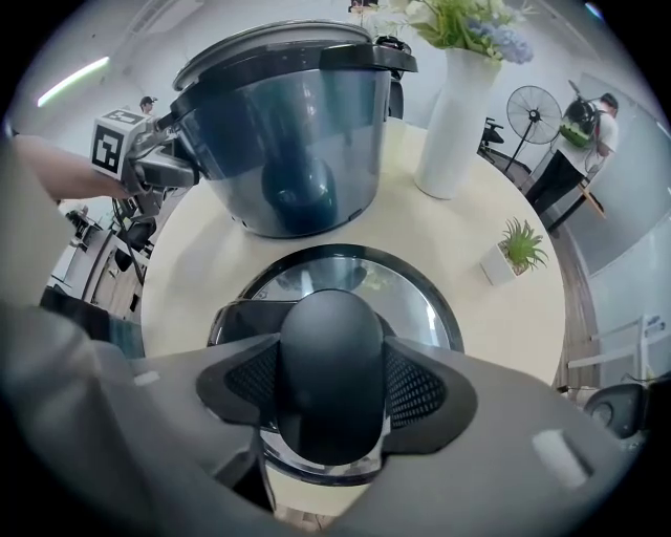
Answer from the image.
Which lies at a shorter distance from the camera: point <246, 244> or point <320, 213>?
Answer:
Point <320, 213>
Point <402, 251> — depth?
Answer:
8.1 in
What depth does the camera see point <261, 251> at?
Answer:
8.9 in
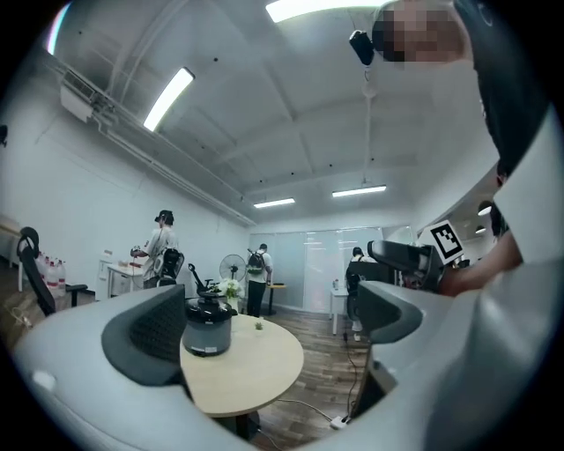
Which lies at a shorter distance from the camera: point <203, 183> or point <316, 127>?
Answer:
Point <316, 127>
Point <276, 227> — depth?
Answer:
189.3 in
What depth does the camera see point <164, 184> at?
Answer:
100.0 in
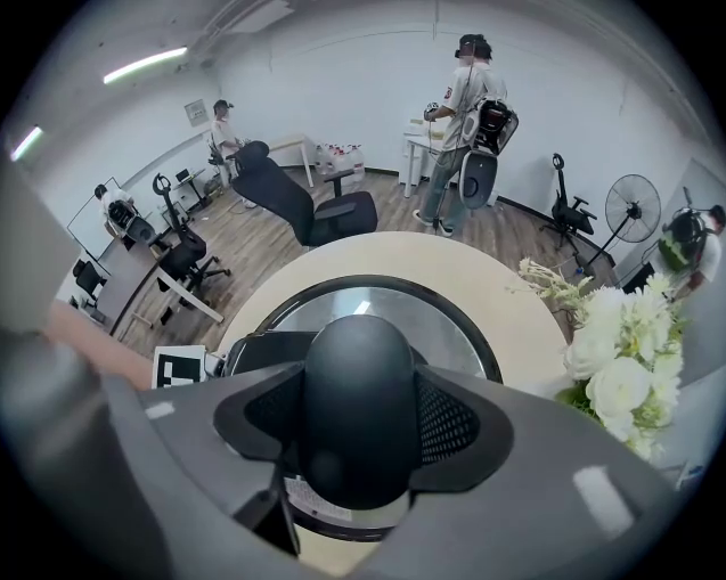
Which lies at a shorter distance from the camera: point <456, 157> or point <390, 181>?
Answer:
Point <456, 157>
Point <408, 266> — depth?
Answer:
19.8 in
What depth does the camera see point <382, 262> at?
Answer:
20.3 in
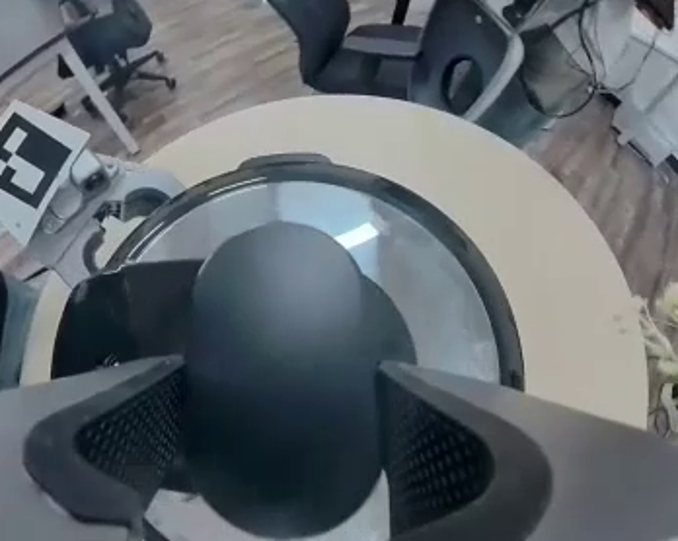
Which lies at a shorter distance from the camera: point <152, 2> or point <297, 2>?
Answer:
Point <297, 2>
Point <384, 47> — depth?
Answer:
27.9 in
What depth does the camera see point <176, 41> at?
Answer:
62.7 in
